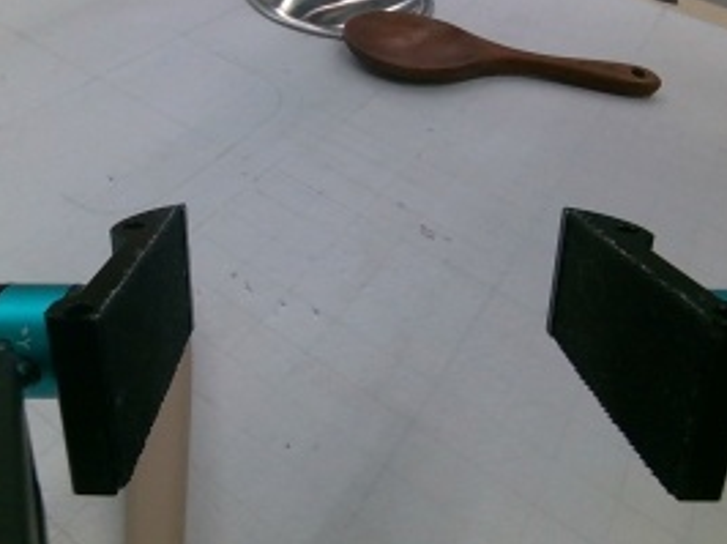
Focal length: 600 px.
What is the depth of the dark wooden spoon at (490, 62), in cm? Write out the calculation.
True size ~ 20.9 cm
Endpoints: (346, 34), (651, 95)
Size in pixels = sqrt((651 - 346)**2 + (95 - 34)**2) = 311 px
Depth = focal length * true size / size in pixels = 600 * 20.9 / 311 = 40.3 cm
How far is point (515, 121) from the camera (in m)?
0.36
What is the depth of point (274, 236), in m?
0.28
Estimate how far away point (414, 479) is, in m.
0.20
